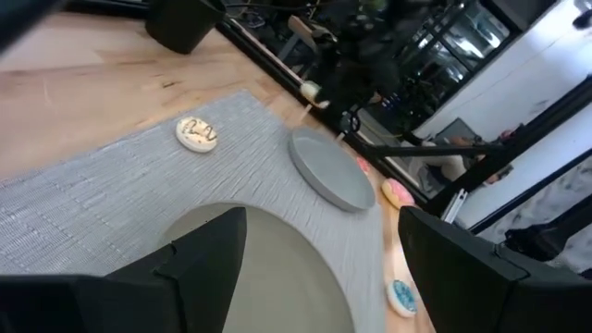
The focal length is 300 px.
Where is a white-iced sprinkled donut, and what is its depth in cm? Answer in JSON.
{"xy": [196, 133], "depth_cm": 35.3}
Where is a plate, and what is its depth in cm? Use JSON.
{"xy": [289, 299], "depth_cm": 28.5}
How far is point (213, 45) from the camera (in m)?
0.64
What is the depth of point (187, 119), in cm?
36.0
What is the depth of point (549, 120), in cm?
64.1
